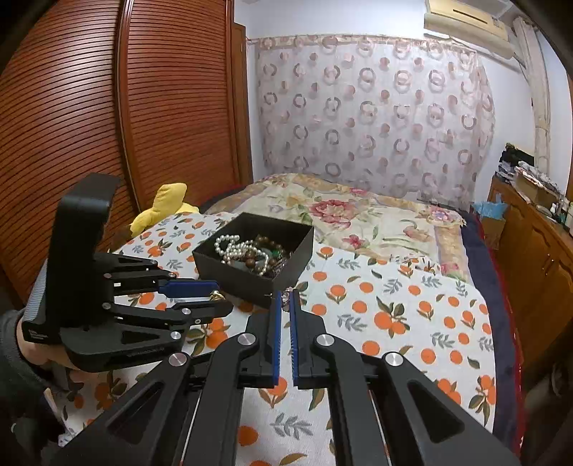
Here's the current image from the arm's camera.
[INFO] the surface at (114, 141) z-depth (meters): 0.6
[INFO] the surface at (259, 115) to the surface at (258, 163) dist (meters): 0.6
[INFO] the surface at (259, 115) camera distance (meters): 2.1
[INFO] the surface at (380, 160) range from camera (meters): 1.8
[INFO] measured depth of the surface at (258, 163) (meters): 2.4
